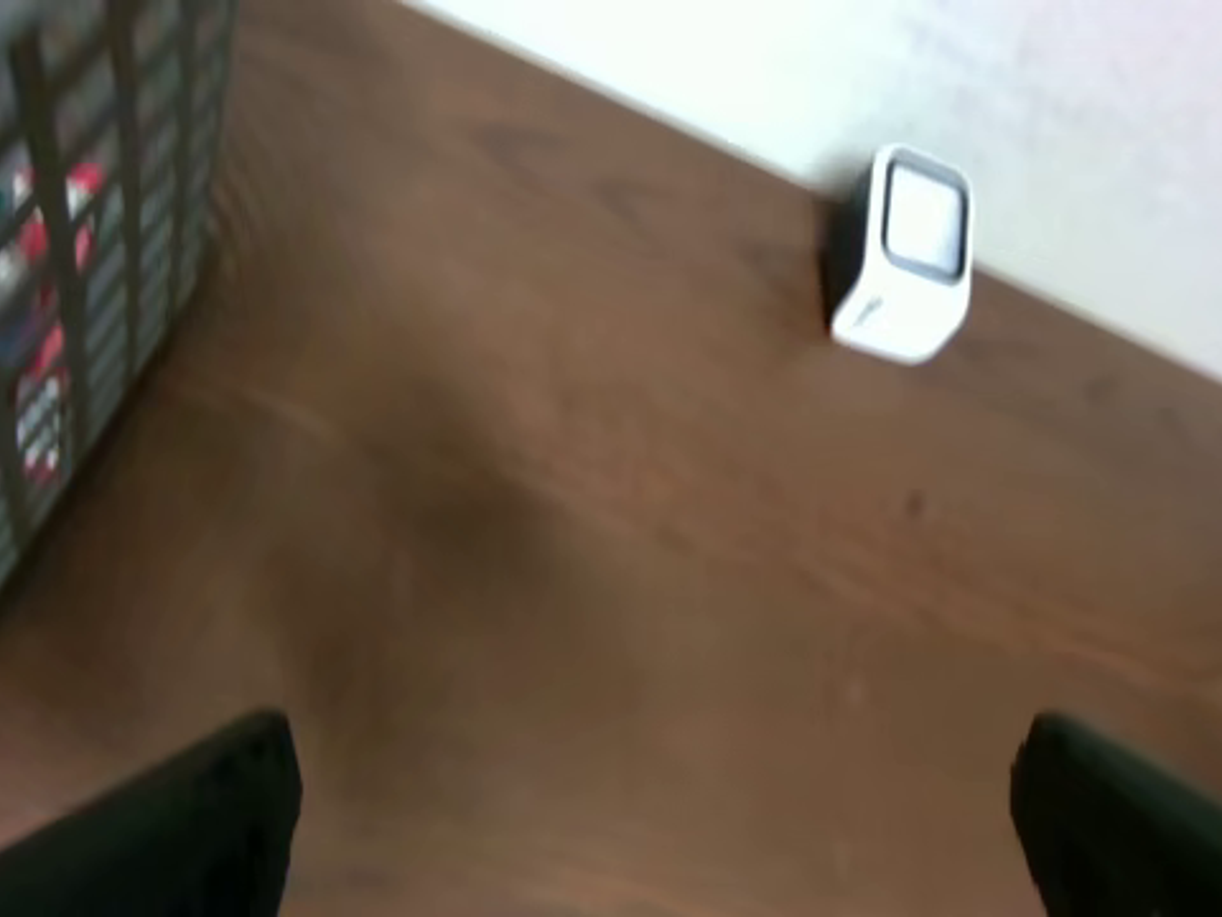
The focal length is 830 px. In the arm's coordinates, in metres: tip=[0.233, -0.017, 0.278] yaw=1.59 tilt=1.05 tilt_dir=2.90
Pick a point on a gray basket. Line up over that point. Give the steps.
Gray basket: pixel (26, 110)
Going straight down, the gripper lands at: (345, 885)
Gap right in the picture ~ -0.114 m
Gap up in the picture ~ 0.126 m
Picture right, in the arm's axes = (cos(yaw), sin(yaw)) = (cos(1.59), sin(1.59)) = (-0.019, 1.000)
Picture up, in the arm's axes = (-sin(yaw), cos(yaw)) = (-1.000, -0.019)
Move = gap right * picture right + gap up * picture up = -0.114 * (-0.019, 1.000) + 0.126 * (-1.000, -0.019) = (-0.124, -0.116) m
New position = tip + move = (0.233, -0.017) + (-0.124, -0.116) = (0.109, -0.133) m
Distance to move = sqrt((-0.124)**2 + (-0.116)**2) = 0.170 m
Already lined up (within 0.02 m)? 0.170 >= 0.02, so no
